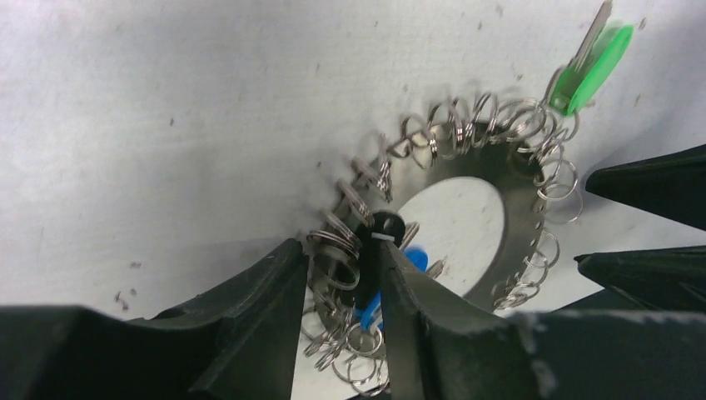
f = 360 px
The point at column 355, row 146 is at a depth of 5.6 inches.
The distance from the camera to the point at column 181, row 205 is 4.9 inches.
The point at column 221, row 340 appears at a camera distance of 2.3 inches.
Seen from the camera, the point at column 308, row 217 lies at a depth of 5.8 inches.
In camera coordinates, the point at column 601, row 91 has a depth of 7.5 inches.
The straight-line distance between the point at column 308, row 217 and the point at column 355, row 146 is 1.4 inches.
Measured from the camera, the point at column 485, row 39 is 5.8 inches away.
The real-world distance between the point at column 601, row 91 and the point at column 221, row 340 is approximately 8.6 inches.
